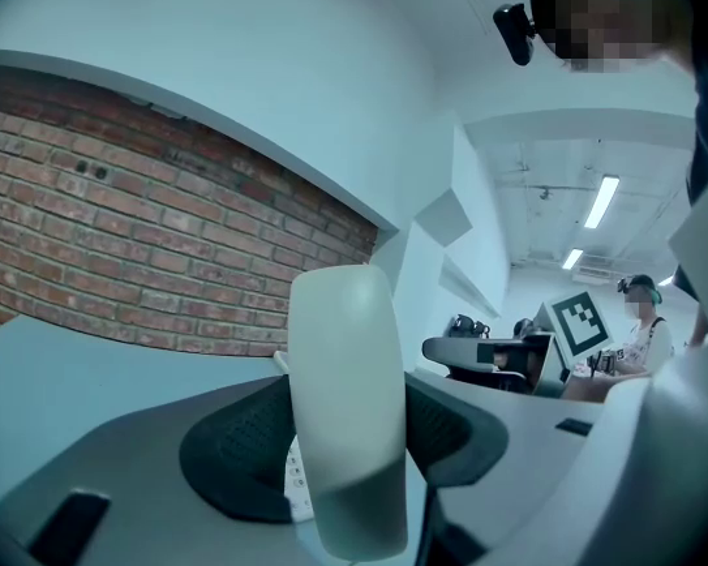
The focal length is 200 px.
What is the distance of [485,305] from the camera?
3.002 metres

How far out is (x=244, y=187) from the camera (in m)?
0.527

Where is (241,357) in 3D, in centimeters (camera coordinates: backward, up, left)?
(-59.4, -26.1, 38.2)

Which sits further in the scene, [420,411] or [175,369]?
[175,369]

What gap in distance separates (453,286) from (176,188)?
83.71 inches

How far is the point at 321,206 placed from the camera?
733mm

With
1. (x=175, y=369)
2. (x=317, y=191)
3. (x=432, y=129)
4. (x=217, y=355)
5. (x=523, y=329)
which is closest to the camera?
(x=523, y=329)

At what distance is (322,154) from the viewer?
55.1 centimetres

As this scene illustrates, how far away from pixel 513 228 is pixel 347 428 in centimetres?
456.6

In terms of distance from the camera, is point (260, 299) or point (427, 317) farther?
point (427, 317)

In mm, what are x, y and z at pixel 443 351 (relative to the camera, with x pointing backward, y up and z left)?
(-192, -72, -94)

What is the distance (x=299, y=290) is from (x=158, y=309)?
2.022 ft

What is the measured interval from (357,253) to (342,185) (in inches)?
13.76

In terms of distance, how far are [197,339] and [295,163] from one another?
2.053 ft

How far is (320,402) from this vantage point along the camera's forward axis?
7.3 centimetres

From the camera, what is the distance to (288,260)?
0.680 m

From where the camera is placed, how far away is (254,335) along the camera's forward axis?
24.71 inches

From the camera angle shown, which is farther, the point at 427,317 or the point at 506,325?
the point at 506,325

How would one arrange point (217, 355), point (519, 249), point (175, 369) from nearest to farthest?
point (175, 369), point (217, 355), point (519, 249)

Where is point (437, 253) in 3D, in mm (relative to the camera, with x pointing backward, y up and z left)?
(-1062, 163, -470)

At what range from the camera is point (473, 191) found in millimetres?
963

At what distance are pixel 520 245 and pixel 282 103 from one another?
5.197 metres

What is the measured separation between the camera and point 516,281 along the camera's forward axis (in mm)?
4581
